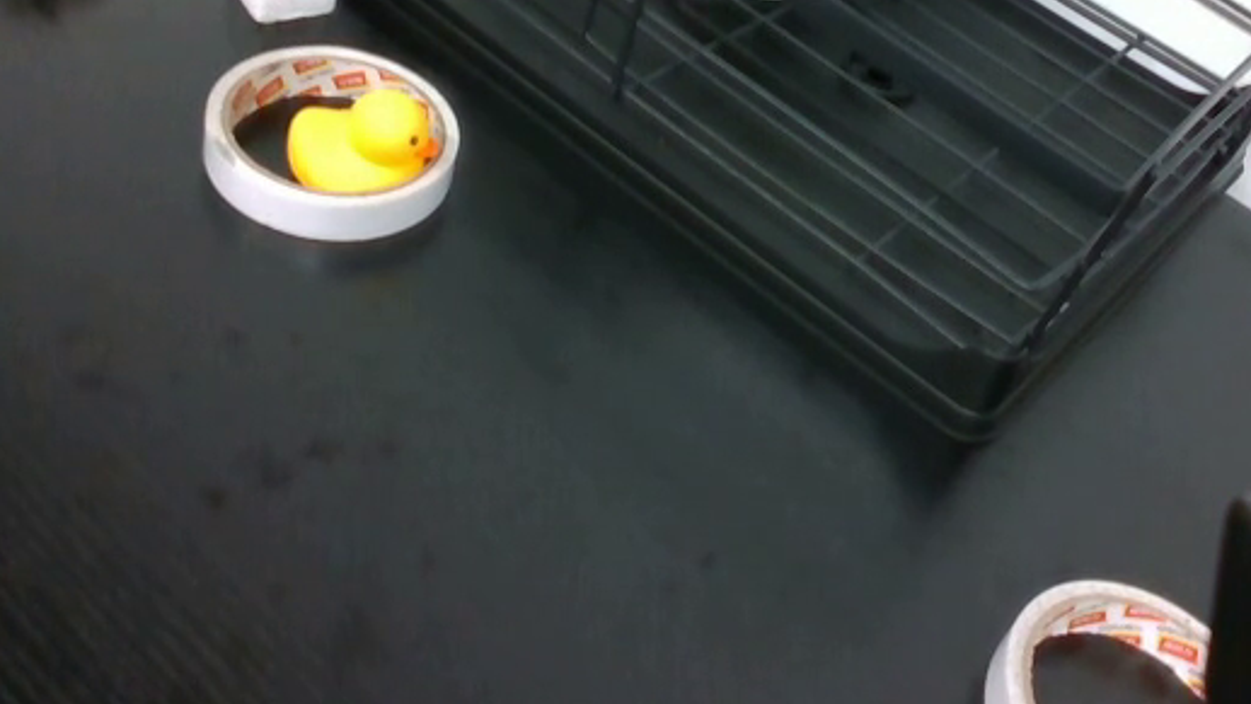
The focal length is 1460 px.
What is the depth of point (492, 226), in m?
0.563
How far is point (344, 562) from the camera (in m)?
0.439
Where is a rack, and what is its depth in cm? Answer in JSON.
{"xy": [937, 153], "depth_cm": 67.5}
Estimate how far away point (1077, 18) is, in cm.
81.3
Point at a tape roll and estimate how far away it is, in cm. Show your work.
Pixel: (272, 78)
Edges: (204, 143), (458, 143)
Size in the image = 458 - 204 = 254 px
True size ≈ 9.0 cm
Distance from the camera = focal length · true size / size in the image = 1460 · 9.0 / 254 = 51.7 cm
